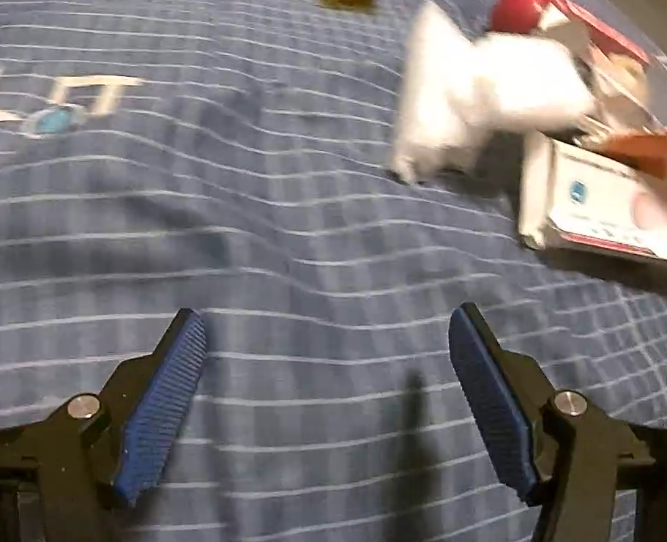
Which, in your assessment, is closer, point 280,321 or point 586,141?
point 280,321

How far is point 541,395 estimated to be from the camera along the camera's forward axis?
0.265ft

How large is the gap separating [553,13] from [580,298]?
0.671 feet

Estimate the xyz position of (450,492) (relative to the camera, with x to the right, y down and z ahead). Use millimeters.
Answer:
(36, 70, 125)

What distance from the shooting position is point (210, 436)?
0.11 metres

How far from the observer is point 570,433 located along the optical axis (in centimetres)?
6.9

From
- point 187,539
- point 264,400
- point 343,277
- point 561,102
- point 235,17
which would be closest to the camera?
point 187,539

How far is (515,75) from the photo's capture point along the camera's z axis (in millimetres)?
174

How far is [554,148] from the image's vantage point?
0.18 m

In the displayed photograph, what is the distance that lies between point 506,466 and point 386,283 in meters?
0.09

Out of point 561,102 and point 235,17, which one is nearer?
point 561,102

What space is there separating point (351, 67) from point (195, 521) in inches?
8.63

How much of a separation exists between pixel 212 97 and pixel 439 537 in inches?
7.32

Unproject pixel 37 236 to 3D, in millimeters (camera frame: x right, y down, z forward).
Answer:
(-87, -7, 112)

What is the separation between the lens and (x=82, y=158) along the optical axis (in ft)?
0.43

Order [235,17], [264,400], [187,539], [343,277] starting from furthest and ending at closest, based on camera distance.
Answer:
[235,17]
[343,277]
[264,400]
[187,539]

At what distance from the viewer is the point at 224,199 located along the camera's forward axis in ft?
0.48

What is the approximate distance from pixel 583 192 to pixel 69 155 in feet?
0.70

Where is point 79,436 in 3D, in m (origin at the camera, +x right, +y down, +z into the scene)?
(-0.044, 0.030, 0.066)

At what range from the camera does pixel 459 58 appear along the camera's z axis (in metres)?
0.18

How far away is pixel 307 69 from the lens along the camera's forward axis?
0.695ft

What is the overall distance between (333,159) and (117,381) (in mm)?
128

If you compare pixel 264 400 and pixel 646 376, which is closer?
pixel 264 400
